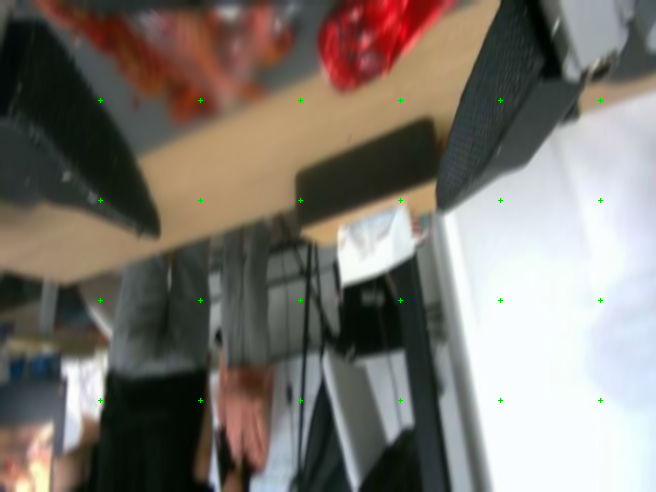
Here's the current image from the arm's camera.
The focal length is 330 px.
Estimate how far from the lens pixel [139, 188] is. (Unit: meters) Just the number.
0.106
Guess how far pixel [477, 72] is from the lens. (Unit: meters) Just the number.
0.089
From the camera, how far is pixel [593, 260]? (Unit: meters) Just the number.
0.449
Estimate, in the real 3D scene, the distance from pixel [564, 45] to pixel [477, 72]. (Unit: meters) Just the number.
0.026
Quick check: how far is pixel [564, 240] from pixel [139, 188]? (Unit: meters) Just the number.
0.523
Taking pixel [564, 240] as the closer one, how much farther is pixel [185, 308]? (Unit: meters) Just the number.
0.641
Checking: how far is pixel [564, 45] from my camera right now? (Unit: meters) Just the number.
0.064
